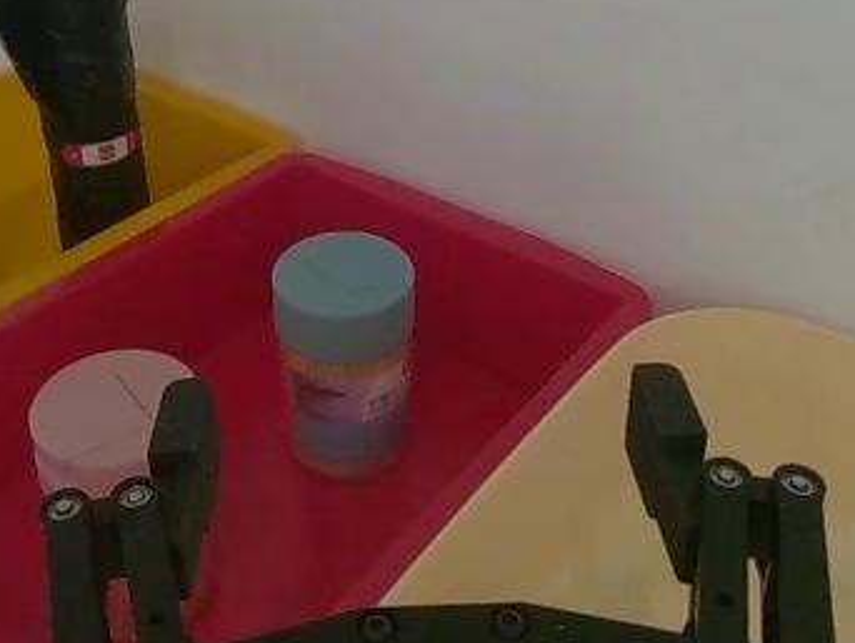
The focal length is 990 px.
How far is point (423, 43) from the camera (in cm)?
39.0
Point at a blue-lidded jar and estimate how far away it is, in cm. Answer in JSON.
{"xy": [343, 283], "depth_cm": 33.0}
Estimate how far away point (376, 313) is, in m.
0.319
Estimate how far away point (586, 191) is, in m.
0.371
